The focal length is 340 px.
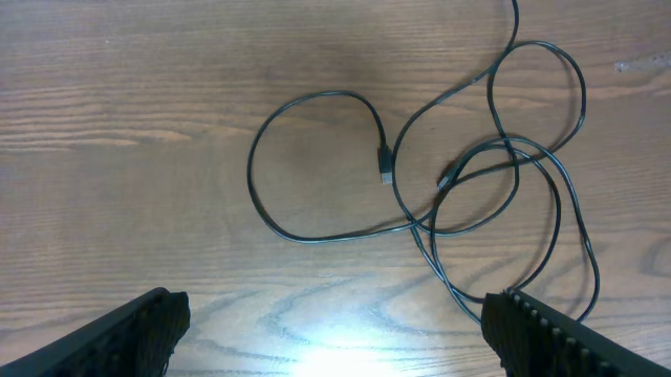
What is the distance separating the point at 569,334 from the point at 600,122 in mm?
476

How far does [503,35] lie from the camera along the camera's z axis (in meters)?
0.445

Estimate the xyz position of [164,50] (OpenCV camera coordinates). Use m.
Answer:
(-0.214, -0.171, 0.416)

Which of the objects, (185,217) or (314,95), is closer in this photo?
(185,217)

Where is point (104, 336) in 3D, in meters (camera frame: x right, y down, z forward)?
(-0.048, 0.030, 0.069)

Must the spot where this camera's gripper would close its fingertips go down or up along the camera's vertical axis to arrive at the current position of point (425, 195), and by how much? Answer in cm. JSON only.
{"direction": "up", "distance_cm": 2.6}

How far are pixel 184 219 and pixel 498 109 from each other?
40.2 centimetres

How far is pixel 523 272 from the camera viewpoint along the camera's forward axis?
1.291ft

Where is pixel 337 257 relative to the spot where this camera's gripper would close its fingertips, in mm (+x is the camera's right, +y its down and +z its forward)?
(0, 43, 291)

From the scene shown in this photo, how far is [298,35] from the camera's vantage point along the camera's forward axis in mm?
429

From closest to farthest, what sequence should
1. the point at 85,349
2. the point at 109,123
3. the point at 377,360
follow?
1. the point at 85,349
2. the point at 377,360
3. the point at 109,123

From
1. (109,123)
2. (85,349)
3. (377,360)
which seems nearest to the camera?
(85,349)

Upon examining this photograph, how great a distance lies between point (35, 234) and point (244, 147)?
0.248 meters

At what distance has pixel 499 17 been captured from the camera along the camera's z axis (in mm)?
449

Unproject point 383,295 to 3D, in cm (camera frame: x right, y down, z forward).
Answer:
(5.0, 12.0, 38.1)

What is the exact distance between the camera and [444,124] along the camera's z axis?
0.419 metres

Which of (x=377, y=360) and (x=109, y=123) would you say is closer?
(x=377, y=360)

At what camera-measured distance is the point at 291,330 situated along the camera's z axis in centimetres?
37.0

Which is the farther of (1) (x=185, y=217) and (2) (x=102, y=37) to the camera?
(2) (x=102, y=37)

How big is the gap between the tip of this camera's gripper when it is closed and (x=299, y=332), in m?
0.304

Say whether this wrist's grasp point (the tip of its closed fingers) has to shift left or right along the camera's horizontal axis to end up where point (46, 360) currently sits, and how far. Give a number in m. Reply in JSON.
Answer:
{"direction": "left", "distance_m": 0.050}

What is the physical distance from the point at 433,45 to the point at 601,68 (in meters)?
0.226

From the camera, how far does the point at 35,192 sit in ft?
1.247

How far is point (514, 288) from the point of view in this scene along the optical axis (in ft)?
1.278

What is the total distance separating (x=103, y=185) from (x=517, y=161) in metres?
0.489

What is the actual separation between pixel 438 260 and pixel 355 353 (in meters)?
0.138

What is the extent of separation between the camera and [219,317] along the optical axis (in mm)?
368
